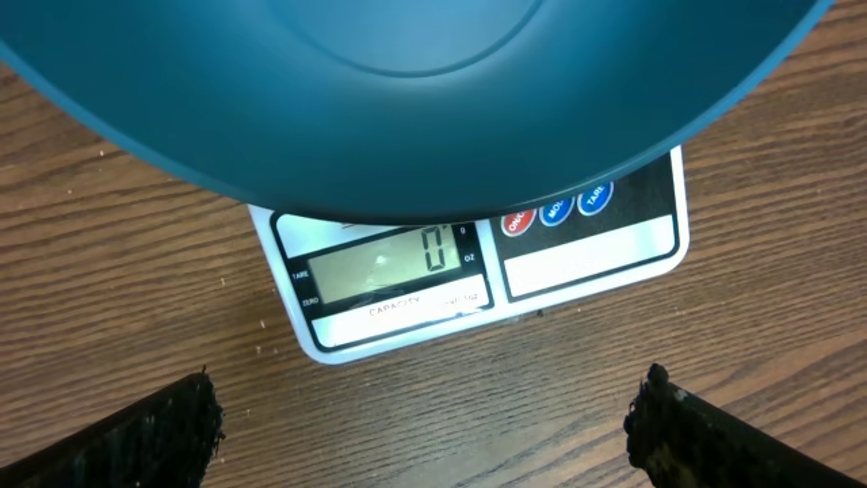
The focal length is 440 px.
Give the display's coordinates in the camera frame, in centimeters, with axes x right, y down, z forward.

(-0.8, 0.4, 15.8)

